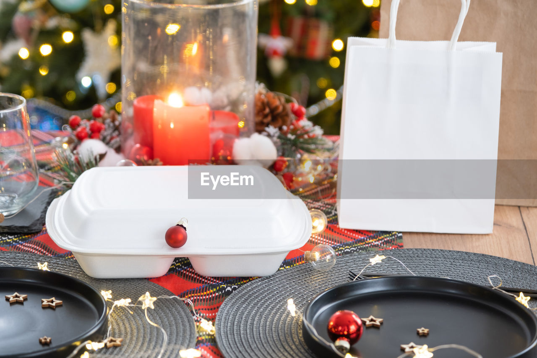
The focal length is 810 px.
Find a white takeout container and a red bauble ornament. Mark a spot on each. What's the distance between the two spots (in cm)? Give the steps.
White takeout container: at (155, 204), depth ≈ 75.0 cm
Red bauble ornament: at (345, 329), depth ≈ 63.0 cm
Offset across the image ≈ 18.8 cm
Depth offset = 75.0 - 63.0 = 12.0 cm
Total distance = √(offset across the image² + depth offset²) = √(18.8² + 12.0²) = 22.3 cm
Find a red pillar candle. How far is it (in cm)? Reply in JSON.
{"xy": [180, 132], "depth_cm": 90.1}
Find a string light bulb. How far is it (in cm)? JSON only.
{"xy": [321, 257], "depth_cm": 76.3}
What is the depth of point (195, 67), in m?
0.927
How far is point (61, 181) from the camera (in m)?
0.935
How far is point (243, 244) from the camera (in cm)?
73.1
